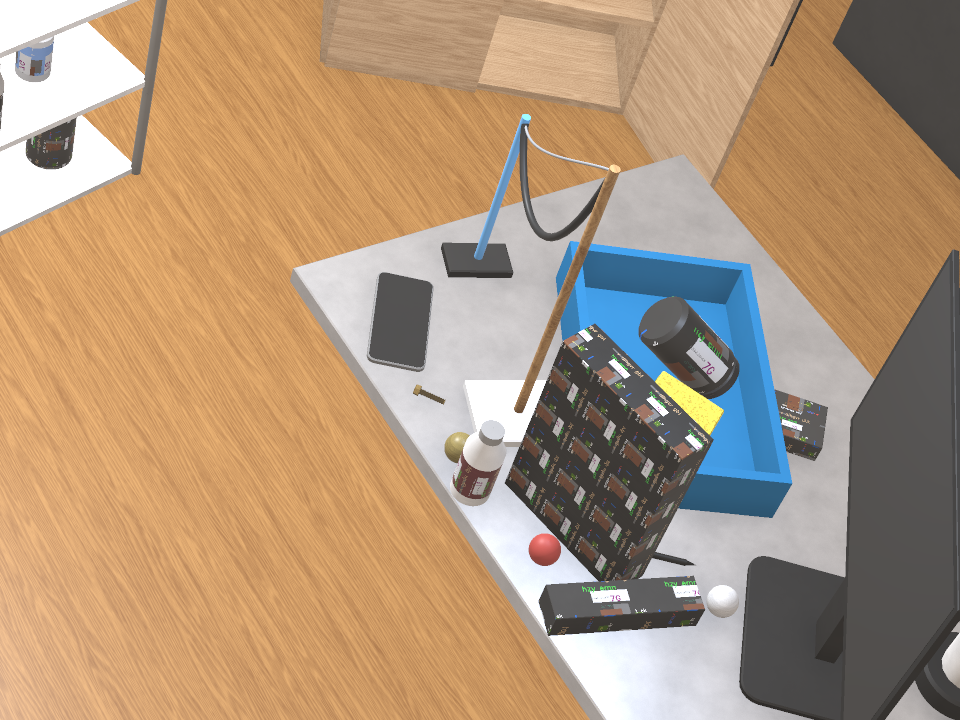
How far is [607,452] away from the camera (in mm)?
2347

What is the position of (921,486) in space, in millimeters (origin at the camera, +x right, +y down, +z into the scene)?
(481, 138, 2191)

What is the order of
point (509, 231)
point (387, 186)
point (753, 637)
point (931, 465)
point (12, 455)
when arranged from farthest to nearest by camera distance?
point (387, 186) > point (12, 455) > point (509, 231) > point (753, 637) > point (931, 465)

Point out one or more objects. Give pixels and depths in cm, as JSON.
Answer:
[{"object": "box", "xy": [801, 425], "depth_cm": 267.4}, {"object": "monitor", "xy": [883, 543], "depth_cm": 227.1}]

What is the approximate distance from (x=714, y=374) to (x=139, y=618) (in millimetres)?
981

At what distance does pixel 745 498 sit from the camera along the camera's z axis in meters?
2.561

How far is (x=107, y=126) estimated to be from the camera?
3.686 m

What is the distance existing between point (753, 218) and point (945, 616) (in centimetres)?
201.7

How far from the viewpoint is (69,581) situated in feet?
9.977

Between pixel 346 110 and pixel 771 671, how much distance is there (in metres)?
1.784

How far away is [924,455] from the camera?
7.255 ft

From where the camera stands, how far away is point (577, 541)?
2.462 metres

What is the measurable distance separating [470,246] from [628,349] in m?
0.260

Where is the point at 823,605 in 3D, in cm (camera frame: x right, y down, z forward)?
(42.9, 30.7, 251.1)

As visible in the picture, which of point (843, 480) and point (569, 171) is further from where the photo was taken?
point (569, 171)

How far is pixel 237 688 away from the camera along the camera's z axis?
2.990 meters

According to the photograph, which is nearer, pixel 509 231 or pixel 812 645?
pixel 812 645

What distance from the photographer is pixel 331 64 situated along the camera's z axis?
3.927 meters
